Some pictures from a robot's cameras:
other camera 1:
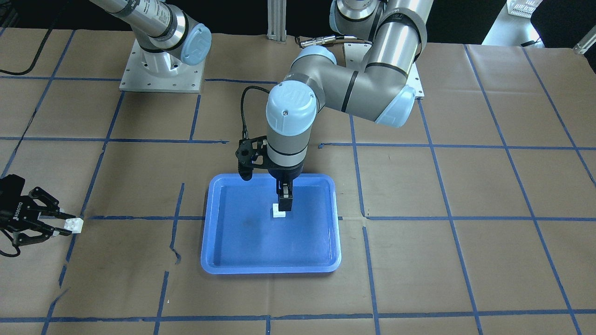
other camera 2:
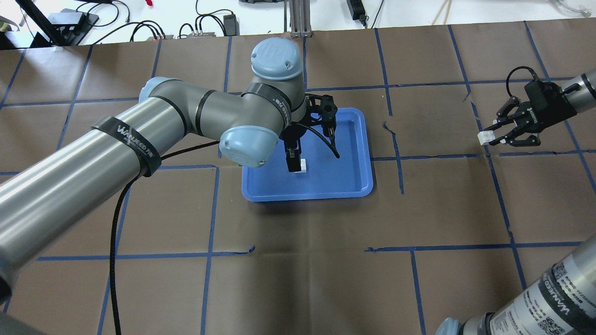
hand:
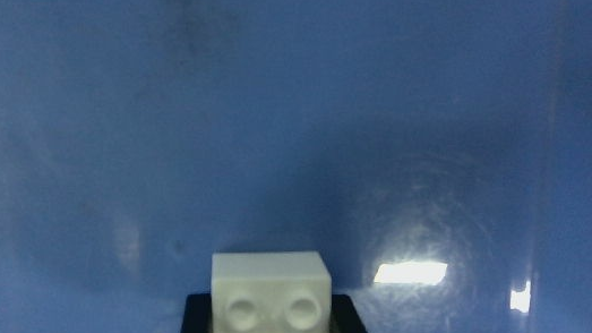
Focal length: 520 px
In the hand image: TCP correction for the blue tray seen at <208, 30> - 2cm to the left / 9cm up.
